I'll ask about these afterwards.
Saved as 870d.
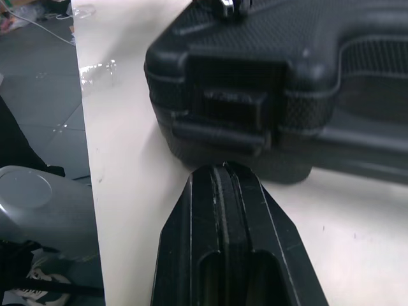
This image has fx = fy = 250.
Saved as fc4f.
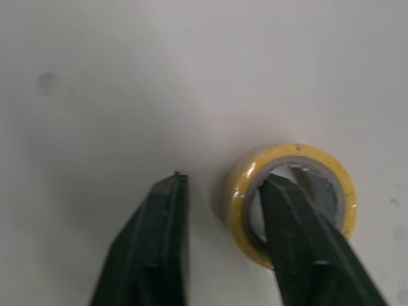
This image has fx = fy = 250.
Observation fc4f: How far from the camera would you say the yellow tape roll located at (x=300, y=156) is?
Somewhere near 8.7 centimeters.
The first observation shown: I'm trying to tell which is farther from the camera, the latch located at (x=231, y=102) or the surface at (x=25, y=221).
I think the surface at (x=25, y=221).
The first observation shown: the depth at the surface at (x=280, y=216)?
Roughly 6.3 centimeters from the viewpoint.
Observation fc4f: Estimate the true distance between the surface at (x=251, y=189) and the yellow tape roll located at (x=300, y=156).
Just about 2.1 centimeters.
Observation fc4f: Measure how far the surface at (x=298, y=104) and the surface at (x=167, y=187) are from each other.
Looks like 6.1 centimeters.
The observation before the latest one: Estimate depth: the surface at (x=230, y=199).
About 6.5 centimeters from the camera.
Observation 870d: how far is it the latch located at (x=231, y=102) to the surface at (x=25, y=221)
I'd say 27.5 centimeters.
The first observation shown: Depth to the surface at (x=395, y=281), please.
The depth is 7.6 centimeters.
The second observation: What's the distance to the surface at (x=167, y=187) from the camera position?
About 7.6 centimeters.
